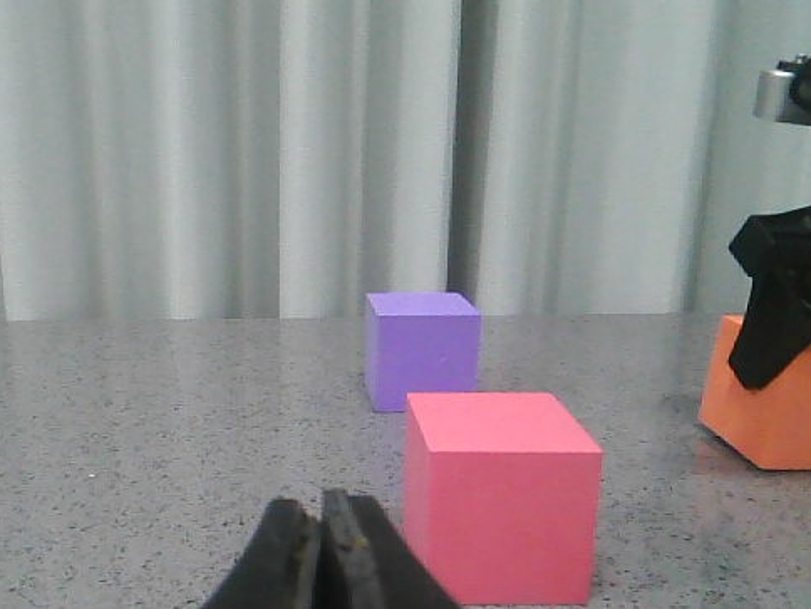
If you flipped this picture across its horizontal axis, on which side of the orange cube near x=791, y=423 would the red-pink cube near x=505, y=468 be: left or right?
left
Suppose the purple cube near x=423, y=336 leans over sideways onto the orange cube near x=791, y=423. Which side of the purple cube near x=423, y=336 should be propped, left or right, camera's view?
right
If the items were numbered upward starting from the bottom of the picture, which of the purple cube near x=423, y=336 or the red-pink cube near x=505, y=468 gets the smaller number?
the red-pink cube
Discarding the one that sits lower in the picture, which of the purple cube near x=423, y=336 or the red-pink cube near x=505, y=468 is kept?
the purple cube
